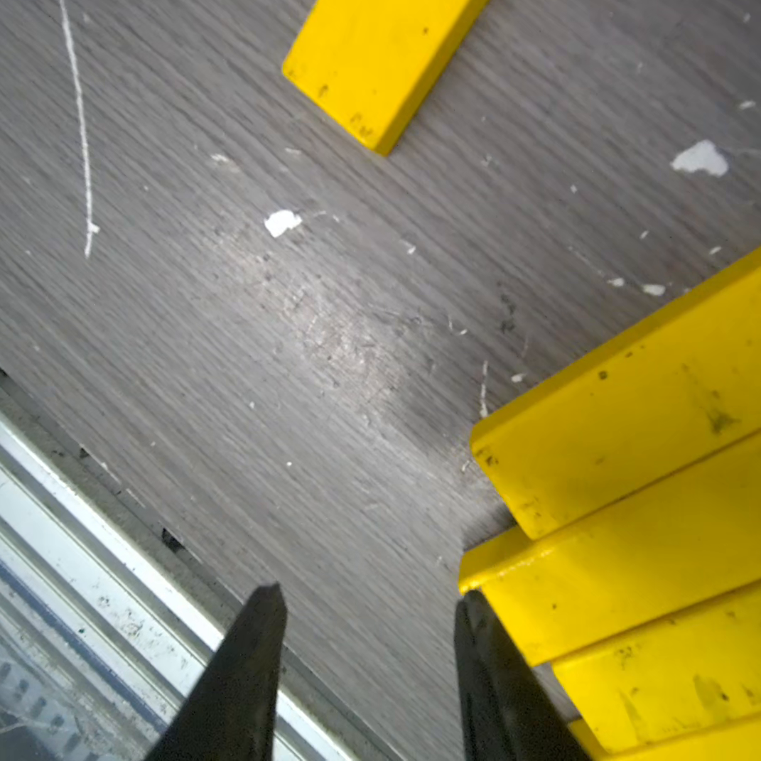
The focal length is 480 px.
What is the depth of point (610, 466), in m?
0.115
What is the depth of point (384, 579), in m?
0.157
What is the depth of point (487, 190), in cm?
12.1
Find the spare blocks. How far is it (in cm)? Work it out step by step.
Pixel: (679, 542)
Opposite edges: (640, 491), (687, 607)
Size in pixels = √((687 - 640)² + (607 - 491)²) = 125 px
True size ≈ 3.0 cm
Depth = focal length × true size / size in pixels = 480 × 3.0 / 125 = 11.5 cm
